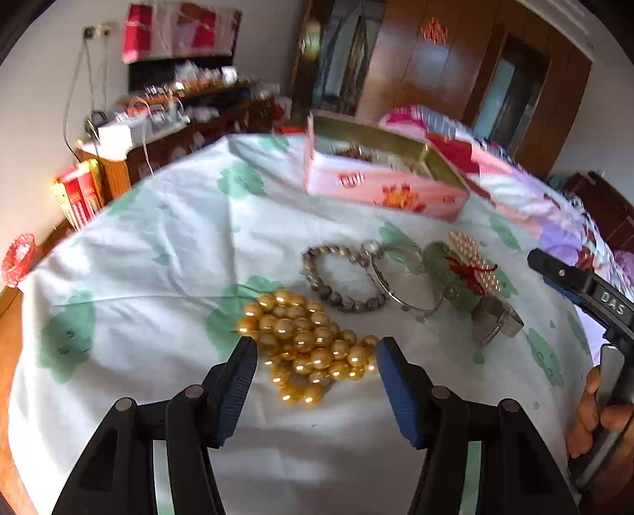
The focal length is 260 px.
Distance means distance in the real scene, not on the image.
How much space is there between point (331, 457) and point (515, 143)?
3486mm

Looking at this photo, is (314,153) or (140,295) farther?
(314,153)

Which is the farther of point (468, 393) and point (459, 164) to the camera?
point (459, 164)

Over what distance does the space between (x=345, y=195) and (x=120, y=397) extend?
260 mm

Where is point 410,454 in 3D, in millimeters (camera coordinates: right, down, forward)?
(51, 105, 100)

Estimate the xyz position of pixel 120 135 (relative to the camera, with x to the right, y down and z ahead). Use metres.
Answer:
(-0.764, -0.498, 0.692)

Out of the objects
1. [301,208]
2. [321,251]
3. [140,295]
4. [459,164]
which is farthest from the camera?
[459,164]

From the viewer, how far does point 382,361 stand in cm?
10.0

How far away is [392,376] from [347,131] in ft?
1.181

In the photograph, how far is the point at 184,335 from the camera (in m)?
0.124

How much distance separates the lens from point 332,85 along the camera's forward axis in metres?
3.525

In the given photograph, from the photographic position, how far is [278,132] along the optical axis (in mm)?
2103

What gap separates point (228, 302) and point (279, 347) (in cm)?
4.6

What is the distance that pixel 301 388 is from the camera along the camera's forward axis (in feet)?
0.388

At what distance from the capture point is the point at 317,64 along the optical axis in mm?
2959

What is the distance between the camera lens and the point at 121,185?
2.776ft

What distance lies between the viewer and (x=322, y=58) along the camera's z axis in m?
3.001

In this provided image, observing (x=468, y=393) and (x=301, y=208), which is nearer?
(x=468, y=393)

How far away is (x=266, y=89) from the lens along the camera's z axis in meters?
1.595

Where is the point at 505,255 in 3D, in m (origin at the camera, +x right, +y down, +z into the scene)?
(0.250, -0.008, 0.270)

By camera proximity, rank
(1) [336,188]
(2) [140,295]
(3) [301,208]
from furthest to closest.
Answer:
(1) [336,188]
(3) [301,208]
(2) [140,295]

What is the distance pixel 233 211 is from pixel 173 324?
116 mm

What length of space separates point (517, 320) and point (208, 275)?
239 millimetres
